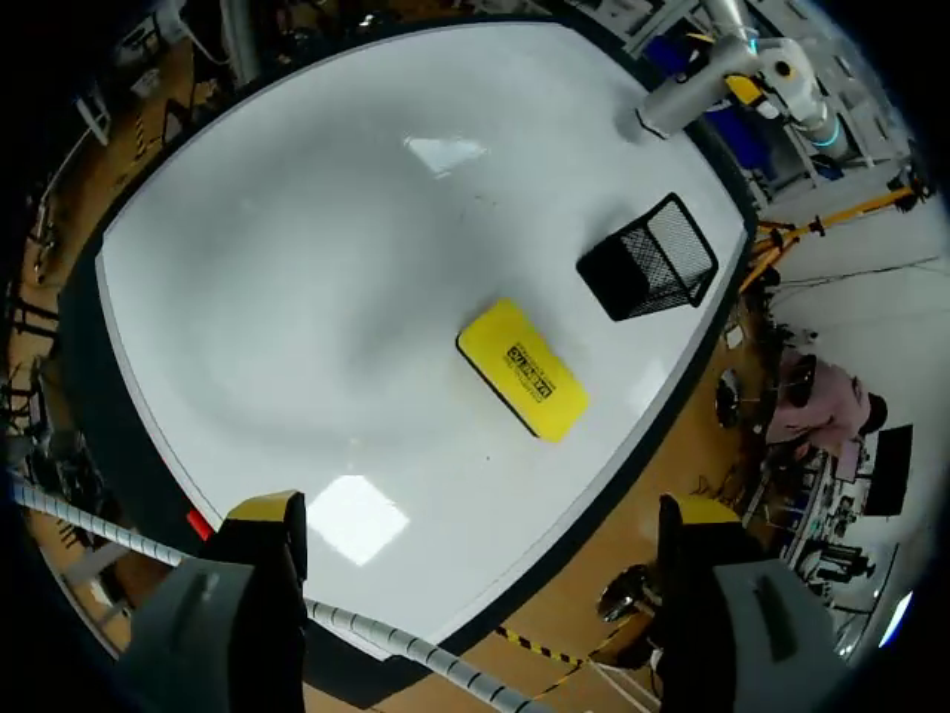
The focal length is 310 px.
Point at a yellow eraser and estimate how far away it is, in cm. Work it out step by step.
Pixel: (506, 349)
Opposite edges: (479, 316), (571, 427)
Size in the image = √((571 − 479)² + (427 − 316)²) = 144 px
Physical size ≈ 11.0 cm
Depth = focal length × physical size / size in the image = 310 × 11.0 / 144 = 23.7 cm
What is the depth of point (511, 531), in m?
0.24
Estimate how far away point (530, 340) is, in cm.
22.8
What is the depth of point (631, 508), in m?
1.22
